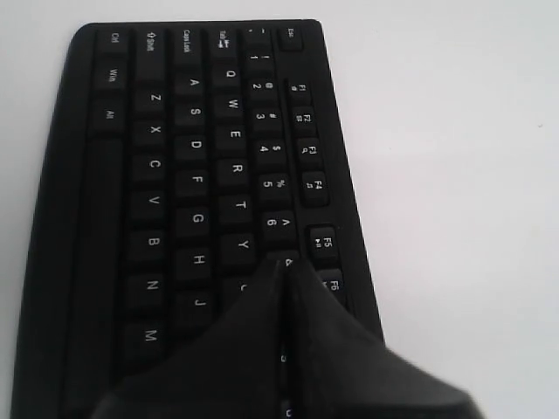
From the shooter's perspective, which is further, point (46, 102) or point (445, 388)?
point (46, 102)

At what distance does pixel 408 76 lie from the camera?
0.27m

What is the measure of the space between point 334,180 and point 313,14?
13.3cm

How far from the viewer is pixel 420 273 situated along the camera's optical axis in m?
0.21

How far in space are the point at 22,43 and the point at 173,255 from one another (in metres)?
0.16

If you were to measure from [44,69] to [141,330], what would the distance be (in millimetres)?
158

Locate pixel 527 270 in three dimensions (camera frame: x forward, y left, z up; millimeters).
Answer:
(221, -126, -40)

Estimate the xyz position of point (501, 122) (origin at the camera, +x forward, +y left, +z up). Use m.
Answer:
(0.261, -0.134, 0.042)

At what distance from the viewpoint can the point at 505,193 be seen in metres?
0.24

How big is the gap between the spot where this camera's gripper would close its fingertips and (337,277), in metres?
0.07

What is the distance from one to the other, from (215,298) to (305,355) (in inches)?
4.39

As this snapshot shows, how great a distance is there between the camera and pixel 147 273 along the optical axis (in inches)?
6.97

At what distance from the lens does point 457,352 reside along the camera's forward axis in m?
0.20

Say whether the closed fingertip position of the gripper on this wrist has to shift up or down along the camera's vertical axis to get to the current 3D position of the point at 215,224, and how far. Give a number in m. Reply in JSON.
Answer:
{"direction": "up", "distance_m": 0.019}

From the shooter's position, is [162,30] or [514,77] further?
[514,77]

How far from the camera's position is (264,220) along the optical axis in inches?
7.50

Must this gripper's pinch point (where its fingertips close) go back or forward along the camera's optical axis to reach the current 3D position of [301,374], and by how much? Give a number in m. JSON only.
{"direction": "back", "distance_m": 0.049}

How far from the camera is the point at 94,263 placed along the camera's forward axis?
0.18 m

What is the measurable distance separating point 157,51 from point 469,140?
0.18m

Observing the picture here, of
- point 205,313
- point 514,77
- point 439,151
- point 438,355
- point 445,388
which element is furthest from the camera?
point 514,77

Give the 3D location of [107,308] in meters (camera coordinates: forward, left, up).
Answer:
(0.170, 0.067, -0.046)

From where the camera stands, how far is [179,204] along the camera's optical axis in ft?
0.63

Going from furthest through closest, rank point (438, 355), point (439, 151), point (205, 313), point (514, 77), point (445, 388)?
point (514, 77), point (439, 151), point (438, 355), point (205, 313), point (445, 388)

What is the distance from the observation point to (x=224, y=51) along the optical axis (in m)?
0.23

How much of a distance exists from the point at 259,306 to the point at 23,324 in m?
0.13

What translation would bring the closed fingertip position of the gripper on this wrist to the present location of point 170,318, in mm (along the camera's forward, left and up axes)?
(50, 44, -16)

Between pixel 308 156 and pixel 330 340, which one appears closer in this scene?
pixel 330 340
